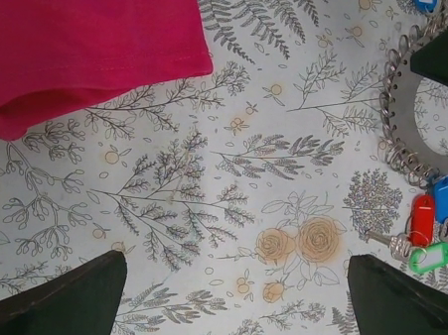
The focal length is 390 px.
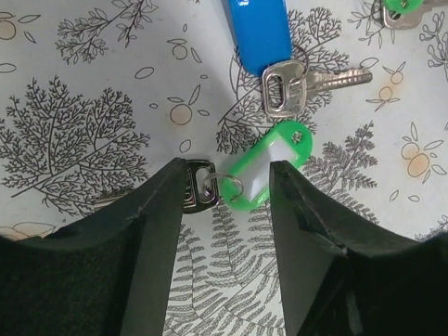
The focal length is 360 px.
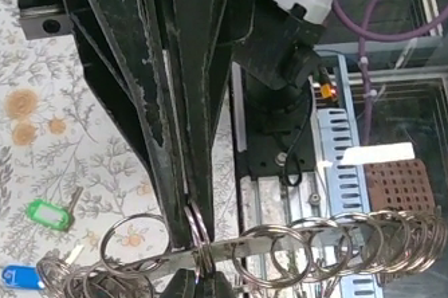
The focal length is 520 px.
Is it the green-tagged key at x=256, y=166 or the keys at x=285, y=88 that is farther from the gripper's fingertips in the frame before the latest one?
The keys.
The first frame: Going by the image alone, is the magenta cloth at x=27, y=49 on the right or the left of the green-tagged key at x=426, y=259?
Left.
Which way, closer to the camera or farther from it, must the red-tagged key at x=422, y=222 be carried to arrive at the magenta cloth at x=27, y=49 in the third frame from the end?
Closer.
